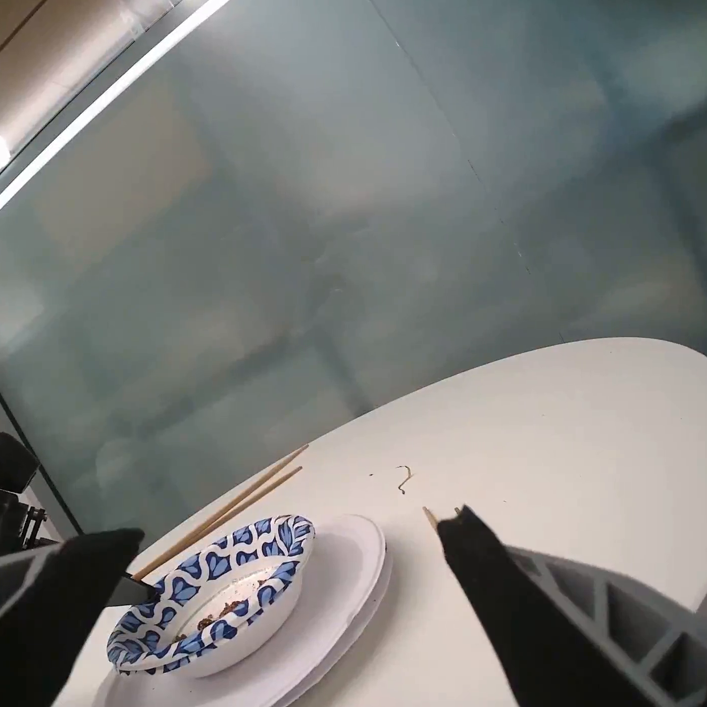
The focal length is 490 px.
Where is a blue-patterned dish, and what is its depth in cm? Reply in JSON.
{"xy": [228, 572], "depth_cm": 45.0}
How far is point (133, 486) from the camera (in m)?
1.338
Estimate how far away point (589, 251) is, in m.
0.875
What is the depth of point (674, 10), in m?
0.695
